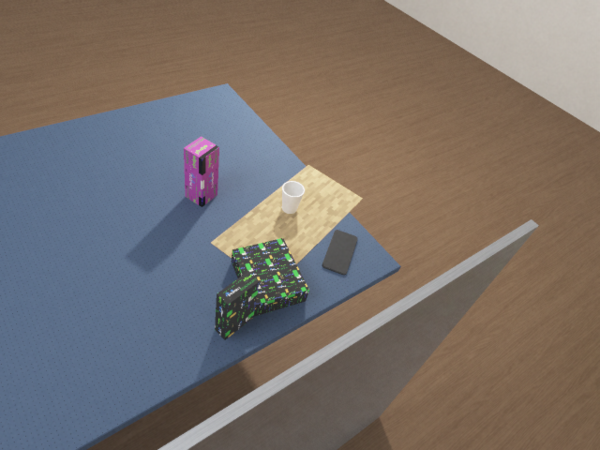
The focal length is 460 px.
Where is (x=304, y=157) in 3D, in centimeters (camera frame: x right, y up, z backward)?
(2.6, 41.2, -285.6)

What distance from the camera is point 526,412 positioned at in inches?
78.45

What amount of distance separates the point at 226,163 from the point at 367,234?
531 millimetres

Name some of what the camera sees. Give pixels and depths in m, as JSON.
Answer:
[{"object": "phone", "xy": [339, 252], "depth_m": 1.388}, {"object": "box", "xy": [271, 275], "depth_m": 1.232}, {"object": "cup", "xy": [292, 202], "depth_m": 1.417}]

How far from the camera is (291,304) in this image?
4.070 ft

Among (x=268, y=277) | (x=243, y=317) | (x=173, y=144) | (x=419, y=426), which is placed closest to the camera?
(x=243, y=317)

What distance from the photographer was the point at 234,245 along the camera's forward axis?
135.1 cm

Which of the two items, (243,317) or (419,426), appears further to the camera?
(419,426)

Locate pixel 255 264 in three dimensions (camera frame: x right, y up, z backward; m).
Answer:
(-0.119, -0.107, -1.245)

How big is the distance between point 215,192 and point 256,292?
0.458 metres

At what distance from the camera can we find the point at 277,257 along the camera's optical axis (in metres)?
1.274

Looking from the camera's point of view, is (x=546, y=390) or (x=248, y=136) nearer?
(x=248, y=136)

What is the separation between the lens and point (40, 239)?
1258mm

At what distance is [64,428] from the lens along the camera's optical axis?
0.966 m

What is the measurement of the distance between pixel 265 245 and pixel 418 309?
1.802ft

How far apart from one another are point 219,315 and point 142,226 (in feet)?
1.383

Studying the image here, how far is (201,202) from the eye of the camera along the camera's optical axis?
1415mm

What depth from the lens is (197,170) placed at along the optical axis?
4.348ft
